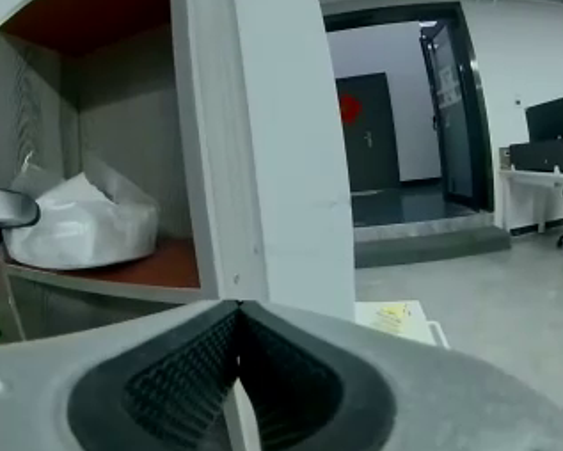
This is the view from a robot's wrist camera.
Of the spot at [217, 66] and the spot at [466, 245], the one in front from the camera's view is the spot at [217, 66].
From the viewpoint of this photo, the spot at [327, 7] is 2.3 m away.
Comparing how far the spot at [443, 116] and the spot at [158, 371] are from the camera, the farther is the spot at [443, 116].
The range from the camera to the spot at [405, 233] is 2.7 m.
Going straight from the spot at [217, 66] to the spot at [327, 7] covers 3.1 m.
